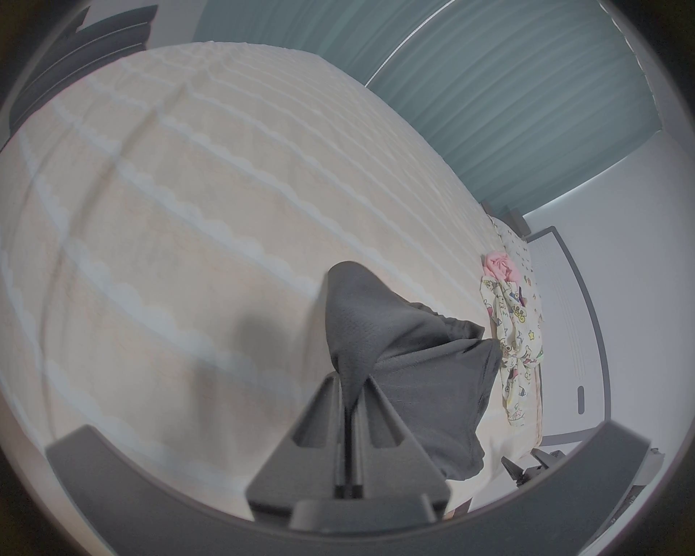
Operator: Looking at this photo, what's the depth of pixel (295, 131)?
[1] 6.4 centimetres
[2] 22.0 centimetres
[3] 11.9 centimetres
Robot: 2
Operator: pixel (365, 177) vs pixel (266, 305), which is further away
[1] pixel (365, 177)
[2] pixel (266, 305)
Robot: 1
Operator: What distance is pixel (287, 178) from the camera at?
[1] 18.1 centimetres
[2] 30.8 centimetres
Robot: 1
Operator: Does the camera see pixel (278, 426) from a shorter distance than pixel (391, 167)?
[1] No
[2] Yes
Robot: 2
Operator: What's the camera's distance to pixel (264, 285)?
[1] 13.3 centimetres
[2] 20.5 centimetres
Robot: 1
